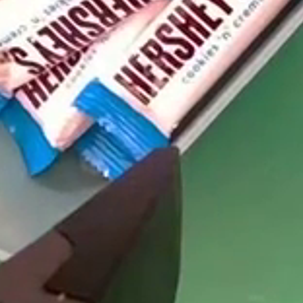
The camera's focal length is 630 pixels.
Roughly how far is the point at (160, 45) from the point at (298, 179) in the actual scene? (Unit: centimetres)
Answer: Approximately 6.8 centimetres.
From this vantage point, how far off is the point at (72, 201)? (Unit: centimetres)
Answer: It's roughly 21.2 centimetres from the lens.
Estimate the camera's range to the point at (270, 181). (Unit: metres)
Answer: Maybe 0.220 metres.
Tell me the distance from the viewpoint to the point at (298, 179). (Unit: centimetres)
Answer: 21.7 centimetres, roughly.
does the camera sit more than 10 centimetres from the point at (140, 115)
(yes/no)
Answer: Yes.
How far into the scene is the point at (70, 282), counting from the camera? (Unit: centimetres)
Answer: That's 6.6 centimetres.
